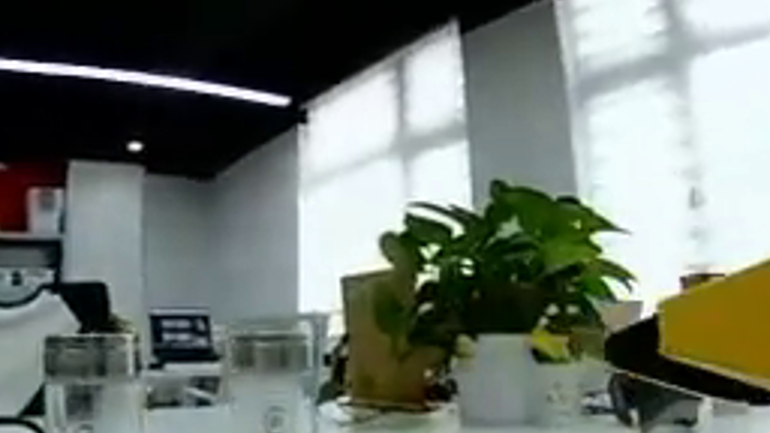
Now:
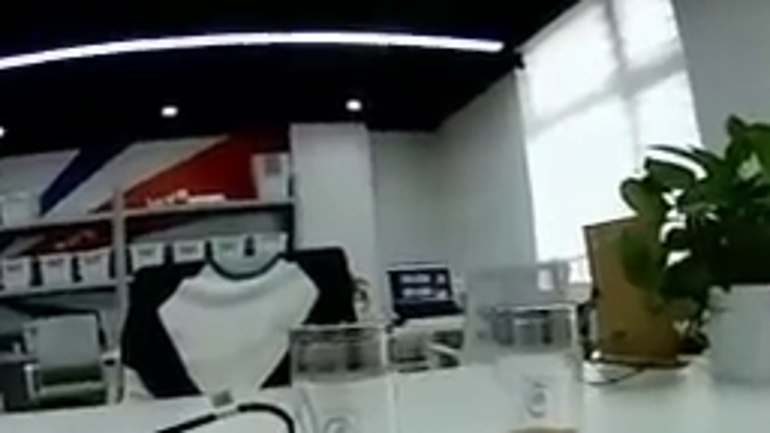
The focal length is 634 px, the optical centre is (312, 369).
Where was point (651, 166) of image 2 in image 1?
[410, 222]
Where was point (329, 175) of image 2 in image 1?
[101, 214]
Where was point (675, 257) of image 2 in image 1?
[425, 306]
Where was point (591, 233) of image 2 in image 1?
[347, 283]
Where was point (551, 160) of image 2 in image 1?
[322, 216]
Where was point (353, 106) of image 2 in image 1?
[134, 147]
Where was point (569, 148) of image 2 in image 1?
[341, 205]
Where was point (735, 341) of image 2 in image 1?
[482, 386]
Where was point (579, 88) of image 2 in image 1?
[358, 148]
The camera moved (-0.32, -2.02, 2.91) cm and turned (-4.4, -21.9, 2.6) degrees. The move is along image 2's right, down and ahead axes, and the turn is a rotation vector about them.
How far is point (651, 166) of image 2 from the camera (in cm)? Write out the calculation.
Same point in image 1: (410, 222)
Lens distortion: too large to triangulate
Depth by eye ~ 77.8 cm
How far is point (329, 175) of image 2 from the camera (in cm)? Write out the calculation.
Same point in image 1: (101, 214)
Lens distortion: too large to triangulate
Depth by eye ~ 519.8 cm
